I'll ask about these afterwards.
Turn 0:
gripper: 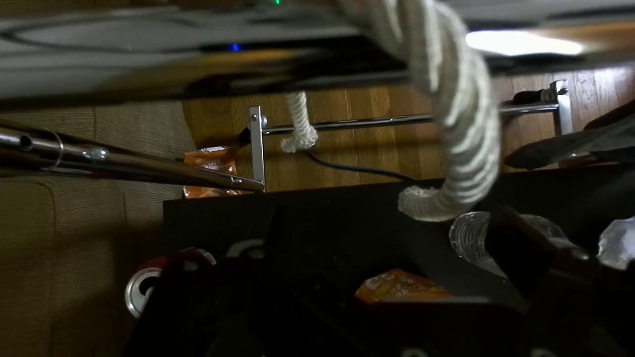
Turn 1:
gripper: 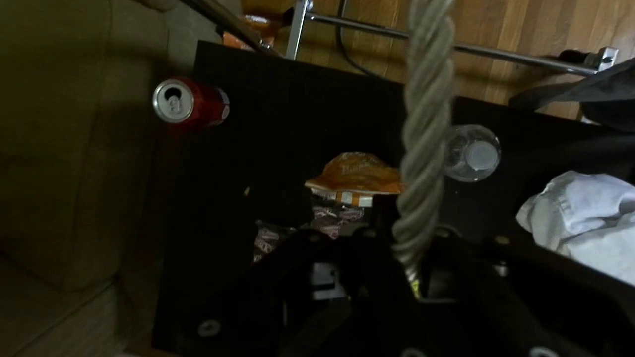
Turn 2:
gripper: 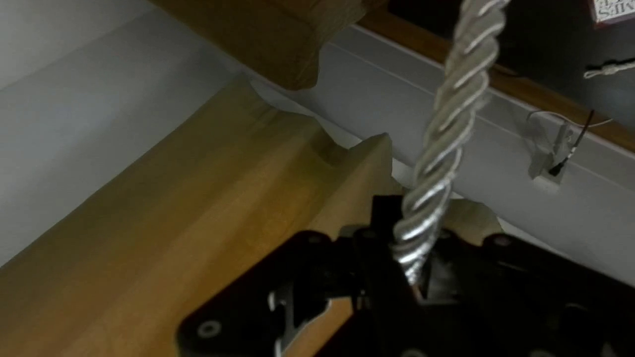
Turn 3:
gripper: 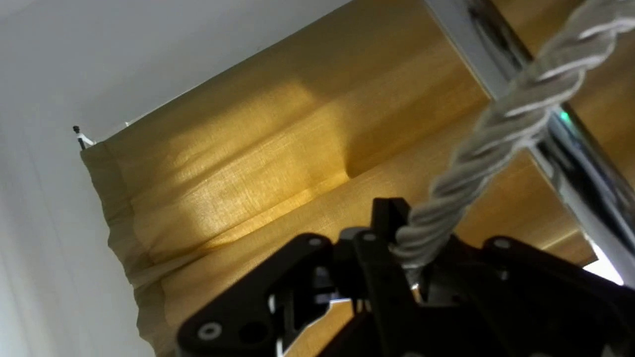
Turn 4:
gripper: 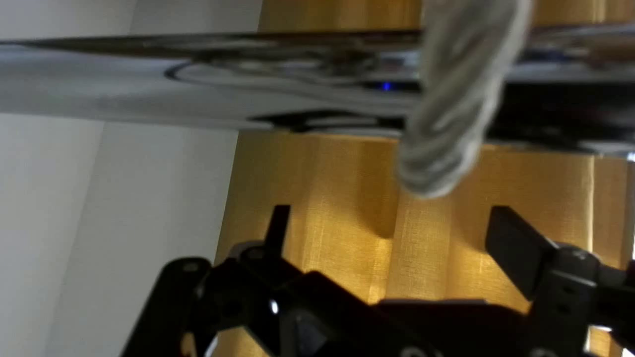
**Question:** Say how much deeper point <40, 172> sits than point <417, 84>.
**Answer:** 118.4 cm

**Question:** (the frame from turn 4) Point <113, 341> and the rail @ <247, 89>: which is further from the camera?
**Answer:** Point <113, 341>

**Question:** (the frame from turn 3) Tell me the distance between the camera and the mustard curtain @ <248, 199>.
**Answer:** 94.6 cm

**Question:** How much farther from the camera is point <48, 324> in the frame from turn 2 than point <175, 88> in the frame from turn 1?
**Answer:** 28.6 cm

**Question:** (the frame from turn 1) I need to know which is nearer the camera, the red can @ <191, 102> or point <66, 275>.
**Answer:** The red can @ <191, 102>

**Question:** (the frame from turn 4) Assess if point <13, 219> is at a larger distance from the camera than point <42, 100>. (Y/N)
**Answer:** Y

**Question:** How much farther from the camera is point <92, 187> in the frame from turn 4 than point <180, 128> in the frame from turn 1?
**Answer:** 96.6 cm

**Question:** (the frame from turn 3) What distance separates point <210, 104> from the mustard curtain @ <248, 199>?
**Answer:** 30.7 cm

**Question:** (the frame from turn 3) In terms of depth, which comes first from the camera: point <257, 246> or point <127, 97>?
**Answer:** Point <257, 246>

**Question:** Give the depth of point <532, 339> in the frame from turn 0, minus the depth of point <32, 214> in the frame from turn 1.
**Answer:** -54.2 cm

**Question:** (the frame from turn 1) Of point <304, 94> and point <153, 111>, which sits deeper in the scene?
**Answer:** Point <153, 111>

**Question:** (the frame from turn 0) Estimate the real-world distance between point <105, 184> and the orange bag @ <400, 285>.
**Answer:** 46.6 cm

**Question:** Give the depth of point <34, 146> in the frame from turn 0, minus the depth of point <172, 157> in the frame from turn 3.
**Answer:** -81.8 cm

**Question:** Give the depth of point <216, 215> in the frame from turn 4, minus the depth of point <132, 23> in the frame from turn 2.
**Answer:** -35.8 cm

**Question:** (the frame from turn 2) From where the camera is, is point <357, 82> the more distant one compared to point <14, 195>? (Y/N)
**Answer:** Y

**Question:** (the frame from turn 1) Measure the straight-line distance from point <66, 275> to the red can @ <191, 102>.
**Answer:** 41.0 cm

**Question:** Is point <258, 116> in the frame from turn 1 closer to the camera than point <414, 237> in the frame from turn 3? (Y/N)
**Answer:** N

